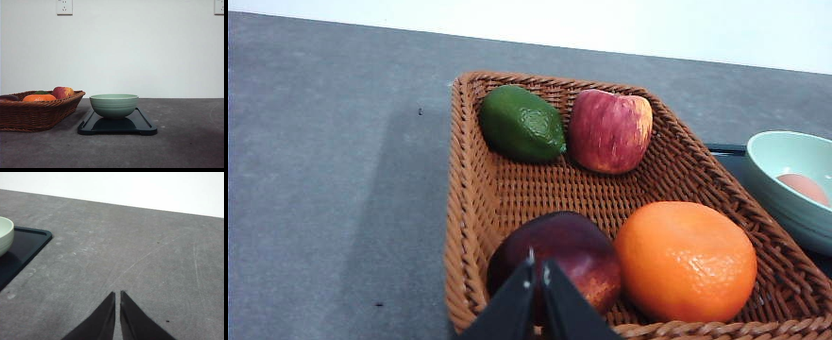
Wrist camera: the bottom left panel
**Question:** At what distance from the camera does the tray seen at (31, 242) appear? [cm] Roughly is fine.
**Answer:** 39 centimetres or so.

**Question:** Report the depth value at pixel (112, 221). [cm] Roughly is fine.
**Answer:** About 55 centimetres.

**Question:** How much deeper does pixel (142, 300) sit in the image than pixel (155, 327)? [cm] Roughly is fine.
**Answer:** Around 20 centimetres deeper.

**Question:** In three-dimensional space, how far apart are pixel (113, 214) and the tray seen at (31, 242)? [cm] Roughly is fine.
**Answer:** Close to 31 centimetres.

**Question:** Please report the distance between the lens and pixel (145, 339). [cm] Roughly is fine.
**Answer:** It's roughly 7 centimetres from the lens.

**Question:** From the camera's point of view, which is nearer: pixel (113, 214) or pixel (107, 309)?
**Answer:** It looks like pixel (107, 309) is nearer.

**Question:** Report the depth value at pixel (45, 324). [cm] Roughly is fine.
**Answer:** Approximately 23 centimetres.

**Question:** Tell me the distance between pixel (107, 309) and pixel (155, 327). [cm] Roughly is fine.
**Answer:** Roughly 3 centimetres in a straight line.

